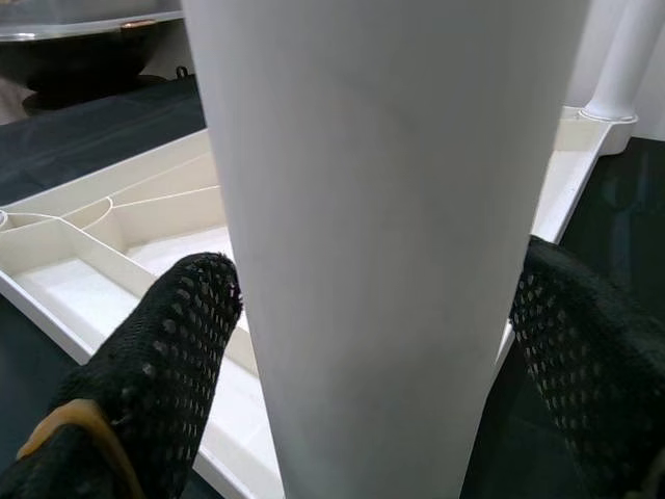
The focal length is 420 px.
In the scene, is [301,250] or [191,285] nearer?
[301,250]

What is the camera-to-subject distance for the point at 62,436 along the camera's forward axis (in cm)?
5.2

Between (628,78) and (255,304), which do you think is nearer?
(255,304)

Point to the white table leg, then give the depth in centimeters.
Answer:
[384,239], 5.4 centimeters

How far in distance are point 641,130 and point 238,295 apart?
50.5cm

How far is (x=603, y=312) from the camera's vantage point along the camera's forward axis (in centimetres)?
6.4

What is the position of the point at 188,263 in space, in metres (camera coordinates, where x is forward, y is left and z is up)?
(0.083, 0.029, -0.003)

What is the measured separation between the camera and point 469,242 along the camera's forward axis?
0.056m

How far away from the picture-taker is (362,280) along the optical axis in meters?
0.056

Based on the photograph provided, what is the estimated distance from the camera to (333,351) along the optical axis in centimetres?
6.2

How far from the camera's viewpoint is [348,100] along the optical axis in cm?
5.0

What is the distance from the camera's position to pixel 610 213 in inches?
12.32

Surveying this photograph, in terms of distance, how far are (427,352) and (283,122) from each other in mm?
38

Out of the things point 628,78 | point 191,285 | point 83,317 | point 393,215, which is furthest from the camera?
point 628,78

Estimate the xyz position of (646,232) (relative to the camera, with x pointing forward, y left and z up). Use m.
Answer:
(0.289, -0.217, 0.009)

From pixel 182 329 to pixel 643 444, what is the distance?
70 mm

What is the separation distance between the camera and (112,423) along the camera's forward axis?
0.179ft
